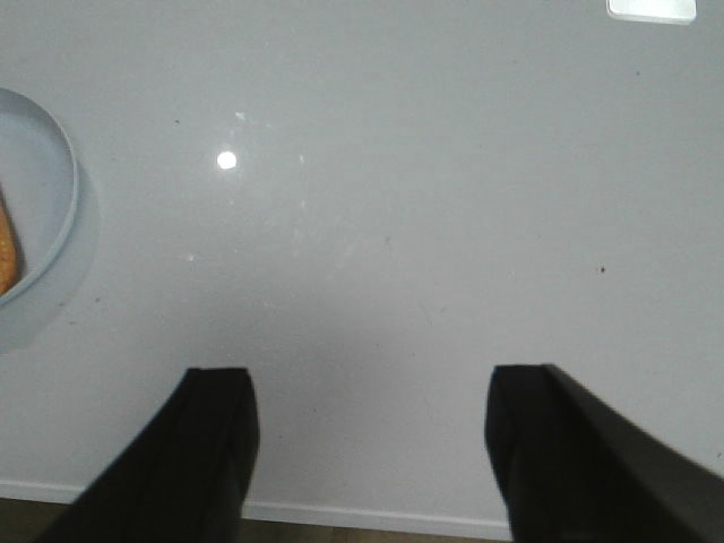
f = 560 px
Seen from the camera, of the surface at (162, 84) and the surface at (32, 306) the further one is the surface at (162, 84).
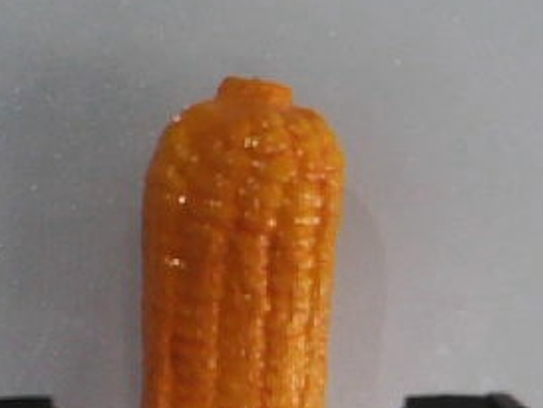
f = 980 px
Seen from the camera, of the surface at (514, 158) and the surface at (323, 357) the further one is the surface at (514, 158).
